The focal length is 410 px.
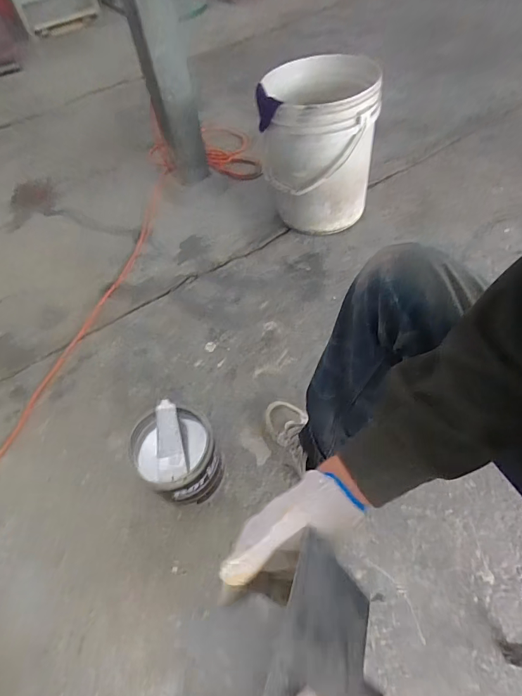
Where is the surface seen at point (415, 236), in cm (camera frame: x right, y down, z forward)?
(45.2, -32.8, 120.3)

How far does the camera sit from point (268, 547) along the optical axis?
0.341m

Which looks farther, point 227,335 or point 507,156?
point 507,156

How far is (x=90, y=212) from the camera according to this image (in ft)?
4.959

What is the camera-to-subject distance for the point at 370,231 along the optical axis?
1.222m

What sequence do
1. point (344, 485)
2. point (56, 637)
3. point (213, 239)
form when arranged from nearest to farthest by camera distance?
point (344, 485)
point (56, 637)
point (213, 239)

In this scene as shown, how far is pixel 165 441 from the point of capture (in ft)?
2.336

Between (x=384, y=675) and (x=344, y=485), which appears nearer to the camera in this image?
(x=344, y=485)

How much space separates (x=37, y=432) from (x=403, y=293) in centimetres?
83.8

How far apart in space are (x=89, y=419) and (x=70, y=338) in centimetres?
25.3

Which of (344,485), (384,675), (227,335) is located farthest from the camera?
(227,335)

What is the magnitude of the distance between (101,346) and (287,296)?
1.626 feet

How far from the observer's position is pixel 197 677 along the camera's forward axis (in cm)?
66.8

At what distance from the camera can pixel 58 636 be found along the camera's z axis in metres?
0.713

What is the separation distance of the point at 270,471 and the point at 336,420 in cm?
27.4

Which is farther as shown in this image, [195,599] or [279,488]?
[279,488]

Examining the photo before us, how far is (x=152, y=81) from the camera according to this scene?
1.129 meters

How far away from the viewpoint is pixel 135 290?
1.153 m

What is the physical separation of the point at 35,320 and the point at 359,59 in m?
1.094

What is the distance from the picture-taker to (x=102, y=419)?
3.035ft

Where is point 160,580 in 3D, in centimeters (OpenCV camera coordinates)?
(-18.4, 42.6, 75.1)

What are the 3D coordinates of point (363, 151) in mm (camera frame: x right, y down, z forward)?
(264, -507, 1058)

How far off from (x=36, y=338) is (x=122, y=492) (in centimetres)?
52.7
